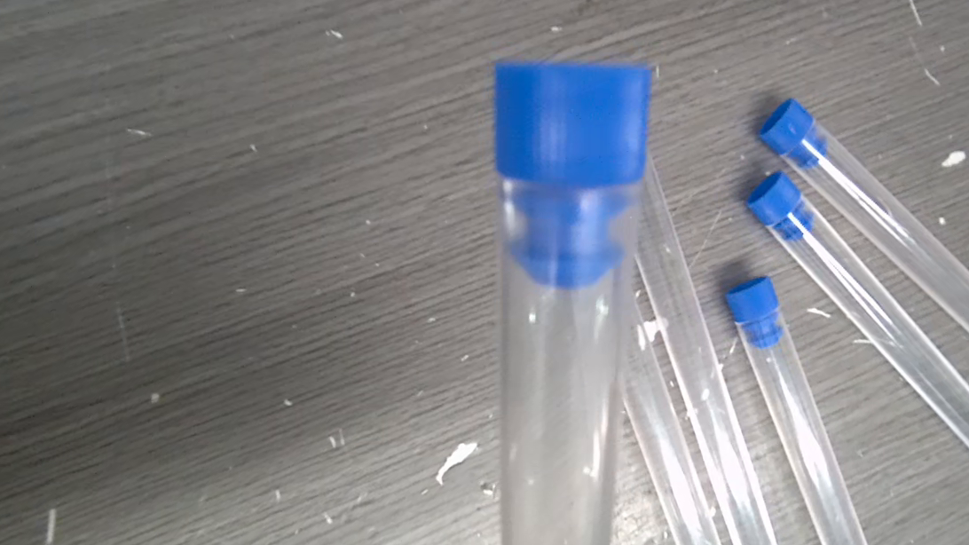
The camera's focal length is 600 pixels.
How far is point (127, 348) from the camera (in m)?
0.167
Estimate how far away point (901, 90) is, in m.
0.218
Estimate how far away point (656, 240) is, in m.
0.196
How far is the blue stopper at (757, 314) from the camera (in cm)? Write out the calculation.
Physical size ≈ 2.3 cm
Edge pixels: (745, 282), (770, 346)
Size in pixels = √((770 − 745)² + (346 − 282)²) = 69 px
Distance = focal length × physical size / size in pixels = 600 × 2.3 / 69 = 20.0 cm
